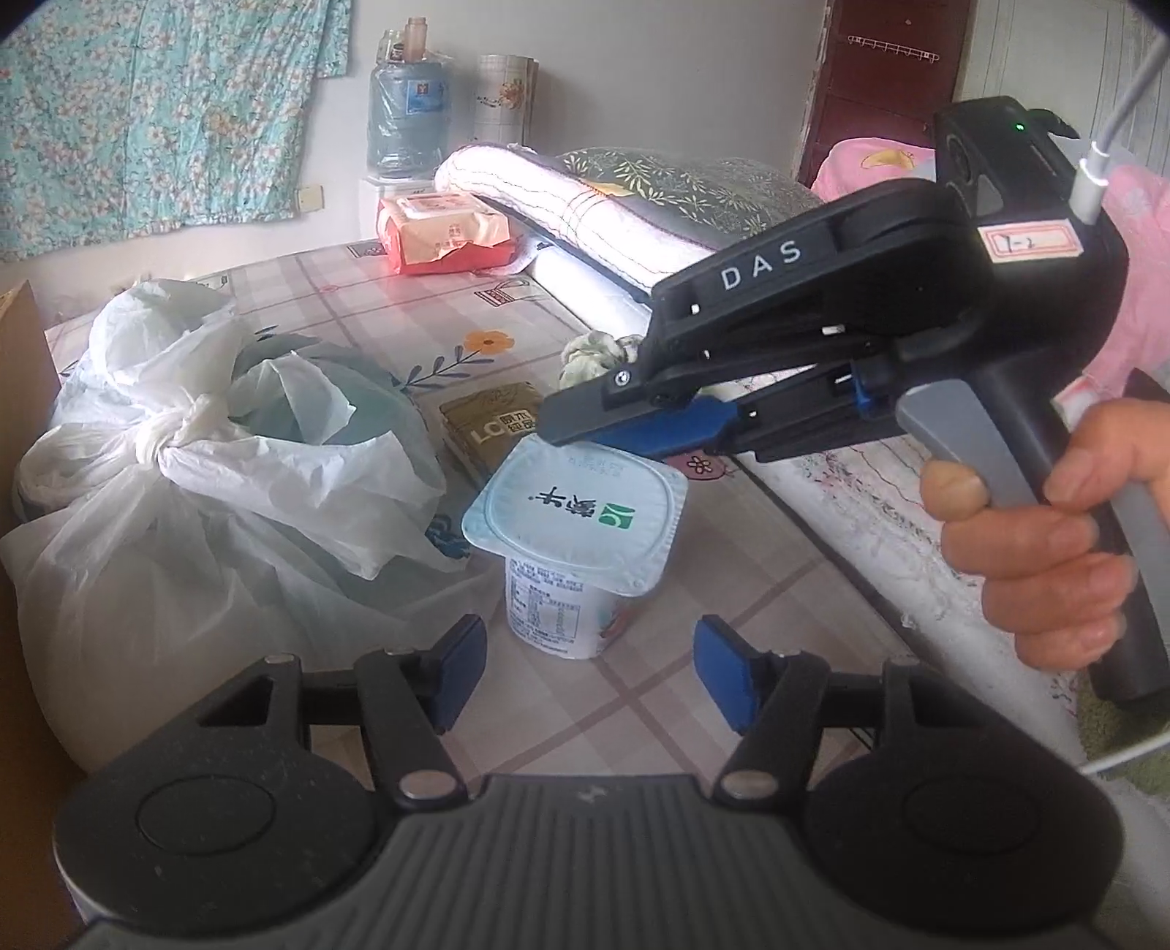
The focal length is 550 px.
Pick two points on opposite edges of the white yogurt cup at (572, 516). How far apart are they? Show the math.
Actual span: about 7.6 cm
Edges: (532, 646), (595, 444)
Span in pixels = sqrt((595 - 532)^2 + (646 - 444)^2) = 212 px
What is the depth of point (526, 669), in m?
0.192
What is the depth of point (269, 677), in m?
0.081
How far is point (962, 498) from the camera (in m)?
0.128
